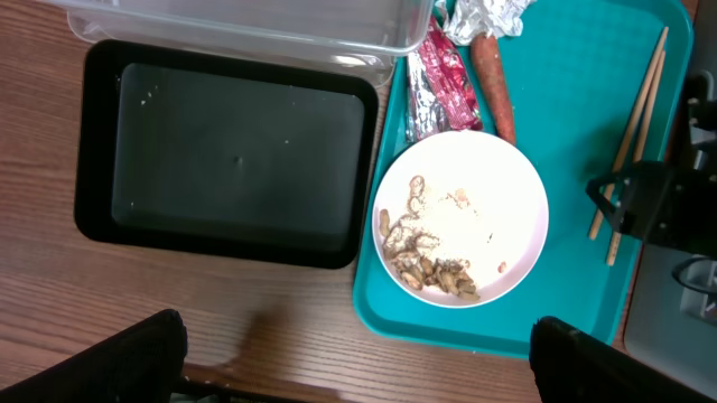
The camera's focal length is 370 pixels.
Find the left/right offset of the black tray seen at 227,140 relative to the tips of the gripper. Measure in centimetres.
13.6cm to the left

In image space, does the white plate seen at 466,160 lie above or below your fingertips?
Above

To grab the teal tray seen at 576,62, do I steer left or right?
Right

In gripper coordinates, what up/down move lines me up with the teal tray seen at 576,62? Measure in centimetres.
3.7cm up

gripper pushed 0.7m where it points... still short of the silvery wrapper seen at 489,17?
No

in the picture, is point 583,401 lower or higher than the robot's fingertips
Lower

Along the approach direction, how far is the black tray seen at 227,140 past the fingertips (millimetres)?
294mm

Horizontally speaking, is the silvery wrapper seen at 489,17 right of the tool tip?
Yes

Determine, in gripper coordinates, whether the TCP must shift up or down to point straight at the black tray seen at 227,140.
Down

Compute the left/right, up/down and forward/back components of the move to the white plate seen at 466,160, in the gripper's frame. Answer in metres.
0.113m to the right, 0.057m down, 0.293m forward

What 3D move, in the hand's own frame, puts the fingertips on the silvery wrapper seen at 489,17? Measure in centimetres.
12.5cm to the right, 7.9cm up, 32.2cm forward

